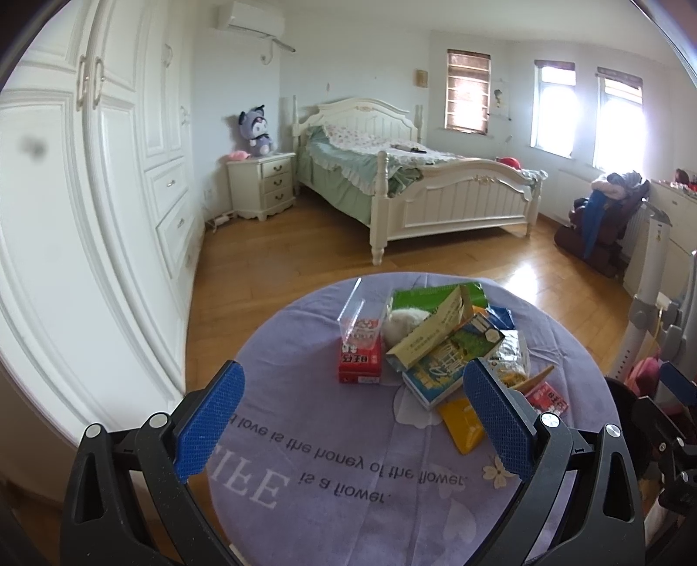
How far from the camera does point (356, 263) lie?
1737mm

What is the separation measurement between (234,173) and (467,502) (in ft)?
9.215

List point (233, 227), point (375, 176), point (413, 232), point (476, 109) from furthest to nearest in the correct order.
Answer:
point (476, 109)
point (233, 227)
point (413, 232)
point (375, 176)

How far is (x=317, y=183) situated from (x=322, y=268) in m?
1.212

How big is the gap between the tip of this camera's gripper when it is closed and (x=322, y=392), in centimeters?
19.7

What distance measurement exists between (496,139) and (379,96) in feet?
5.976

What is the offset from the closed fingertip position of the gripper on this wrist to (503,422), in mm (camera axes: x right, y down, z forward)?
(53, 11, -56)

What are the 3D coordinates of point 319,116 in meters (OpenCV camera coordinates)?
(-0.392, -2.165, 2.826)

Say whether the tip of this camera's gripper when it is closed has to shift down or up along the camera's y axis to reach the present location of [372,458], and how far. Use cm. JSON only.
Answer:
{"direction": "down", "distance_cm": 13.5}

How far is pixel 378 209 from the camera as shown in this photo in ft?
4.941

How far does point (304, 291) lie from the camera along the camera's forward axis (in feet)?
4.844

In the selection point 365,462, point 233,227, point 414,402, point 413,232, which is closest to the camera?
point 365,462

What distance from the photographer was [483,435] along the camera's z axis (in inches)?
9.49

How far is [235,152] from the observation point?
223.4 centimetres

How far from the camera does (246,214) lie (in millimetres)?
2490

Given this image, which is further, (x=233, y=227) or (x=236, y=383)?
(x=233, y=227)

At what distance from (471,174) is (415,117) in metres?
2.410

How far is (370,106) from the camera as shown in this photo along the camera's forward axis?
9.836ft

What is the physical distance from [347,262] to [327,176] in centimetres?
95.8

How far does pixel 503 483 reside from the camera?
0.636ft

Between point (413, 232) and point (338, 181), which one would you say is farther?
point (338, 181)

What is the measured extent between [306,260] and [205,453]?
5.719 feet

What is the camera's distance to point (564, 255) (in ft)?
6.570

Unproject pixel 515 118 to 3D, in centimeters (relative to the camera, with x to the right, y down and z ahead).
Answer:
(238.9, -249.6, 274.4)

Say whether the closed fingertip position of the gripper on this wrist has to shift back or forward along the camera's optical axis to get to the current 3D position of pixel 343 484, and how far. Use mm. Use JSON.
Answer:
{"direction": "forward", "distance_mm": 79}

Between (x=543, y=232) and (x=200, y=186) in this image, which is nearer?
(x=200, y=186)

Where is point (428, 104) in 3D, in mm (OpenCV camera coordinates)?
(1192, -2846, 3264)
